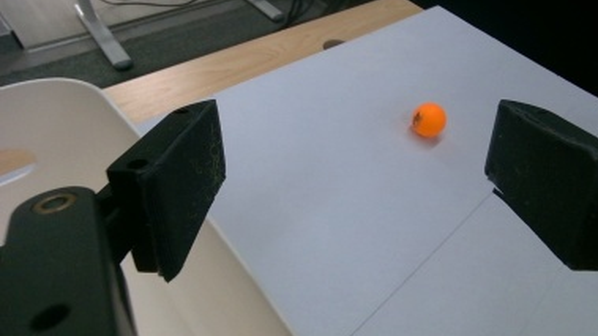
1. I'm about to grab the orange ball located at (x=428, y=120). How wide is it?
roughly 3.6 cm
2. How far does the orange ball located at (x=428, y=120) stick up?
roughly 3.8 cm
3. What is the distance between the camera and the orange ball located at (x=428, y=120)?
roughly 39.3 cm
